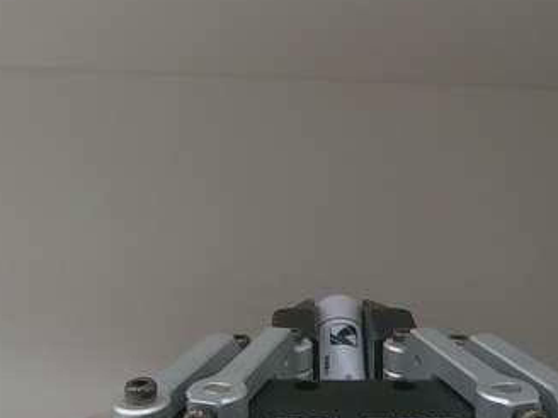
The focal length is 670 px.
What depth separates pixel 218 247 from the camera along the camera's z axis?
0.41m

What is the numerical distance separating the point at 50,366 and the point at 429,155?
265mm

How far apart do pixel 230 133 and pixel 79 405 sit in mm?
189

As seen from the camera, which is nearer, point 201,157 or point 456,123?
point 456,123

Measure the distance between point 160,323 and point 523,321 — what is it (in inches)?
8.33

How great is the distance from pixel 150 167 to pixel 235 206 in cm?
6.1

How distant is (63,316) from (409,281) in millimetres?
214

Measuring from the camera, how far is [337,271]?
1.289ft

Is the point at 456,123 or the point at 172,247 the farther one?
the point at 172,247

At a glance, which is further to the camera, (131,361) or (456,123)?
(131,361)

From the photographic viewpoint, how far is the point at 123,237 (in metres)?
0.42

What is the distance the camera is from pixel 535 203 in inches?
14.63

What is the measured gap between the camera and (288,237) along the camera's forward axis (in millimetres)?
400

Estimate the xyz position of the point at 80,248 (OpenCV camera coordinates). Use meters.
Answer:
(-0.124, 0.025, 0.426)

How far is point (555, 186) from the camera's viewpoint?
37.0 cm

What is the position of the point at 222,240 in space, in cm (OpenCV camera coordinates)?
(-3.4, 1.9, 40.8)

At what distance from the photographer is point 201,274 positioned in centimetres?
41.0

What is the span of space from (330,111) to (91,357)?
210mm

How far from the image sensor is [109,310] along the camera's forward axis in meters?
0.42

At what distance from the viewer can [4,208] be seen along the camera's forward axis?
0.44 m

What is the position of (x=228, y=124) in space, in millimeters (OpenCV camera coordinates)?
(-31, -52, 411)
